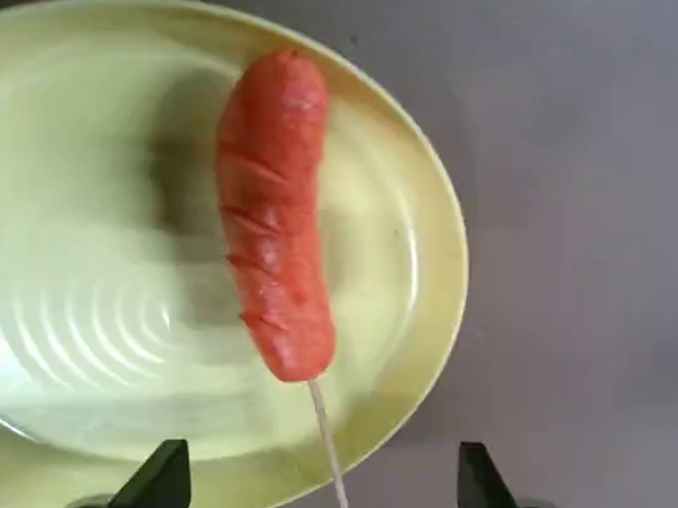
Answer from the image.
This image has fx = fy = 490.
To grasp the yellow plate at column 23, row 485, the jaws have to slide left.
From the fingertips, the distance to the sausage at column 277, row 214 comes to 7.9 centimetres.
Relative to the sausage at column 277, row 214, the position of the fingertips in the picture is lower.
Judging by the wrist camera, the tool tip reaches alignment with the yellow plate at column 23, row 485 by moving down.
